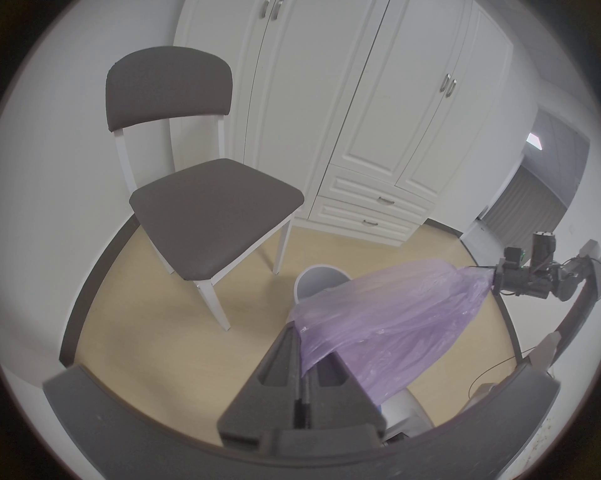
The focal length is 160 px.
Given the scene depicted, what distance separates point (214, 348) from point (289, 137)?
0.898 m

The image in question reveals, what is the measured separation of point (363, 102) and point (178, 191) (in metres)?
0.741

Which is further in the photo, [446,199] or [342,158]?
[446,199]

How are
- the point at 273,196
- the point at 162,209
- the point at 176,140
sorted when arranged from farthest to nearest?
the point at 176,140 > the point at 273,196 > the point at 162,209

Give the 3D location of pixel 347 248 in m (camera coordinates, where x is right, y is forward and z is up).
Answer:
(0.305, 1.021, -0.047)

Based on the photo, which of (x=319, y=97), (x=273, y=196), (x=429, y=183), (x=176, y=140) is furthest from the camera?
(x=429, y=183)

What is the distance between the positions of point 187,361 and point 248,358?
0.223m

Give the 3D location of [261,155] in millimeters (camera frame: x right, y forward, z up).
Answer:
(-179, 693, 401)

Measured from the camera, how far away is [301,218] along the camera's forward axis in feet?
3.227

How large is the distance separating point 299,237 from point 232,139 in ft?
2.085

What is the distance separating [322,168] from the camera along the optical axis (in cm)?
74.4

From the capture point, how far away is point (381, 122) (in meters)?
0.567

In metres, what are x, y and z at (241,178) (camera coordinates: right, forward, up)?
(-0.172, 0.448, 0.185)

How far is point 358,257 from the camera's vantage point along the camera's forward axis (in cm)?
98.4

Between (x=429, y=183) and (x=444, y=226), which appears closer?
(x=429, y=183)

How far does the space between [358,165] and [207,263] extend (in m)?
0.769

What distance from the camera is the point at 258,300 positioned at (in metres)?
0.652

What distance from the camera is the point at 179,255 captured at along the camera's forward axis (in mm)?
233

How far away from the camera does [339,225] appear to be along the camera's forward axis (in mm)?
1019

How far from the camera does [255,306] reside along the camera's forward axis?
631mm

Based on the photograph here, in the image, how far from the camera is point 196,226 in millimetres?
285

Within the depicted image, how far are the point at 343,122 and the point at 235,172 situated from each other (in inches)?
19.56

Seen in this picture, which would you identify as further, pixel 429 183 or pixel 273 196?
pixel 429 183
